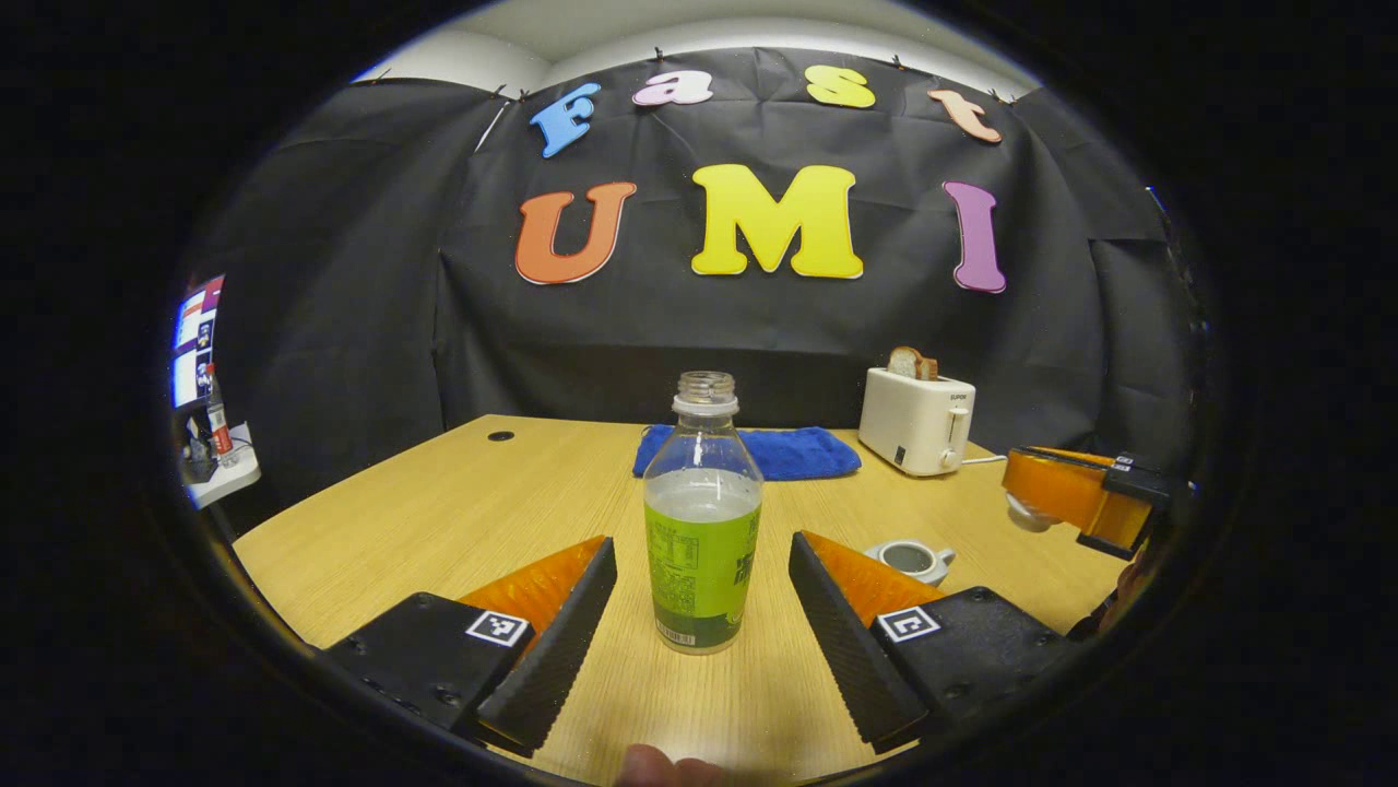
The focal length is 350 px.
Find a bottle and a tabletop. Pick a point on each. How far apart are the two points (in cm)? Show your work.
Bottle: pixel (701, 513), depth ≈ 13.8 cm
Tabletop: pixel (460, 503), depth ≈ 32.8 cm
Gap in the image plane ≈ 29.5 cm
Depth gap = 32.8 - 13.8 = 19.0 cm
Distance = sqrt(gap in the image plane^2 + depth gap^2) = sqrt(29.5^2 + 19.0^2) = 35.1 cm
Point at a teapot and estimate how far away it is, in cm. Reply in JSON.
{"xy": [913, 559], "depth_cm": 19.0}
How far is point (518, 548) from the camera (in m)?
0.27
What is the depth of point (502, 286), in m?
0.70
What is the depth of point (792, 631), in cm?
18.2
